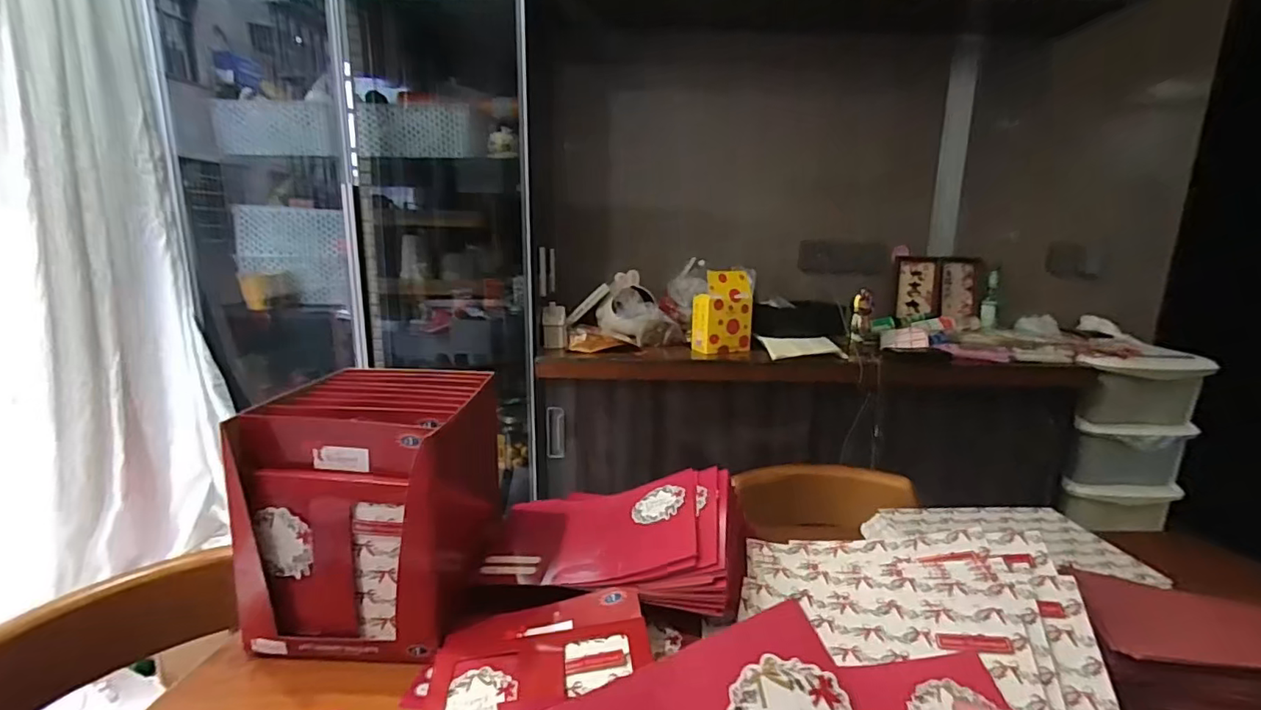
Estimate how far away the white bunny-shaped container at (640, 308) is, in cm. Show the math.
Opposite edges: (618, 272), (673, 343)
Actual size ≈ 24.1 cm
Size in the image = sqrt((673 - 618)^2 + (343 - 272)^2) = 90 px
Focal length ≈ 540 px
Depth = focal length * actual size / size in the image = 540 * 24.1 / 90 = 144.6 cm
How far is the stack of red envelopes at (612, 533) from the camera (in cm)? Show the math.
Opposite edges: (504, 514), (745, 550)
Actual size ≈ 28.5 cm
Size in the image = sqrt((745 - 504)^2 + (550 - 514)^2) = 244 px
Depth = focal length * actual size / size in the image = 540 * 28.5 / 244 = 63.1 cm
